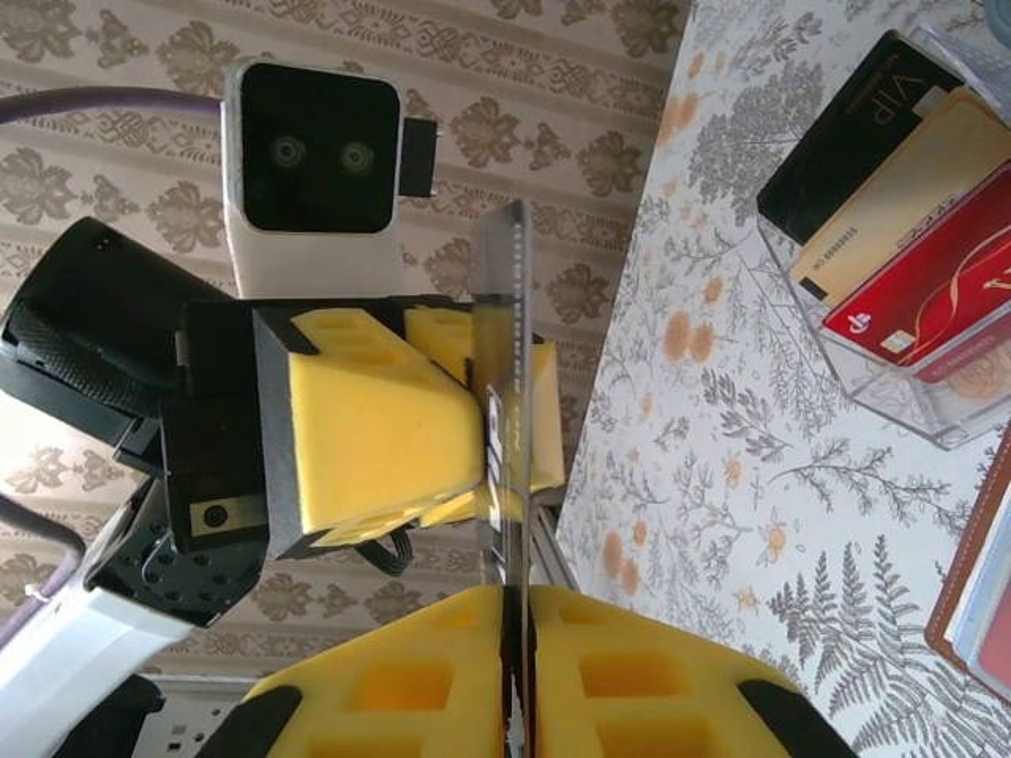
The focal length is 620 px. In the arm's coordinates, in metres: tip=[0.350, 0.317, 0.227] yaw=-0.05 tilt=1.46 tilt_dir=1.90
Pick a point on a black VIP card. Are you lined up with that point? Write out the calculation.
Black VIP card: at (896, 86)
Going straight down, the gripper lands: right of the picture
Gap right in the picture: about 0.040 m (measured in the arm's xy plane; from this camera angle, the point appears left of the landing spot)
Gap up in the picture: about 0.196 m
Picture right, in the arm's axes = (cos(yaw), sin(yaw)) = (cos(-0.05), sin(-0.05)) = (0.999, -0.050)
Picture up, in the arm's axes = (-sin(yaw), cos(yaw)) = (0.050, 0.999)
Move = gap right * picture right + gap up * picture up = 0.040 * (0.999, -0.050) + 0.196 * (0.050, 0.999) = (0.050, 0.194) m
Target = tip + move = (0.350, 0.317) + (0.050, 0.194) = (0.400, 0.511) m
Length of the move = sqrt(0.050^2 + 0.194^2) = 0.200 m
Lined up (within 0.02 m)? 0.200 >= 0.02, so no
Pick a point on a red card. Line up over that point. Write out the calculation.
Red card: at (945, 283)
Going straight down, the gripper lands: right of the picture
Gap right in the picture: about -0.002 m
Gap up in the picture: about 0.139 m
Picture right, in the arm's axes = (cos(yaw), sin(yaw)) = (cos(-0.05), sin(-0.05)) = (0.999, -0.050)
Picture up, in the arm's axes = (-sin(yaw), cos(yaw)) = (0.050, 0.999)
Move = gap right * picture right + gap up * picture up = -0.002 * (0.999, -0.050) + 0.139 * (0.050, 0.999) = (0.005, 0.139) m
Target = tip + move = (0.350, 0.317) + (0.005, 0.139) = (0.355, 0.456) m
Length of the move = sqrt(0.005^2 + 0.139^2) = 0.139 m
Lined up to begin with (within 0.02 m)? 0.139 >= 0.02, so no
